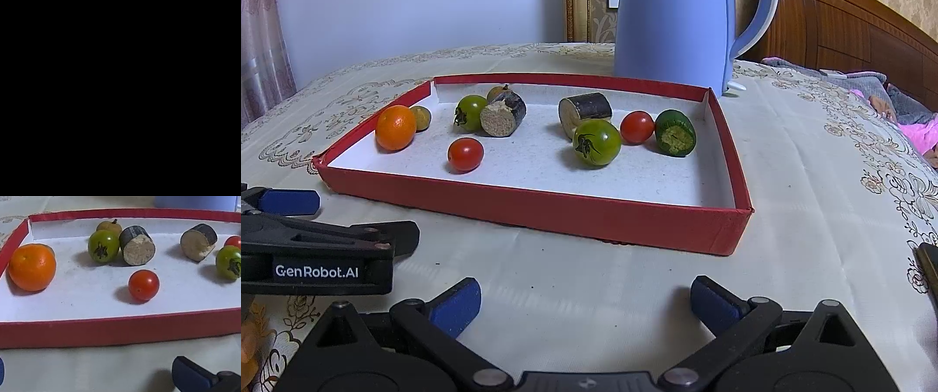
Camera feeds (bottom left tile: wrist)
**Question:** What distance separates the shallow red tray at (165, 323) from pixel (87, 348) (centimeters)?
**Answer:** Roughly 5.7 cm

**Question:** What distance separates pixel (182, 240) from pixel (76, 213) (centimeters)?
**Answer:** Roughly 13.2 cm

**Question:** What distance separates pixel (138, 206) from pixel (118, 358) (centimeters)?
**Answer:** Roughly 32.2 cm

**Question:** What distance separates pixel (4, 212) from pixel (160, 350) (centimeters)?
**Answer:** Roughly 39.1 cm

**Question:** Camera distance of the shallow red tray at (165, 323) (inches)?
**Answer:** Roughly 6.4 in

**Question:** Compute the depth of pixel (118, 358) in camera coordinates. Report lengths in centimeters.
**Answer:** Roughly 16.9 cm

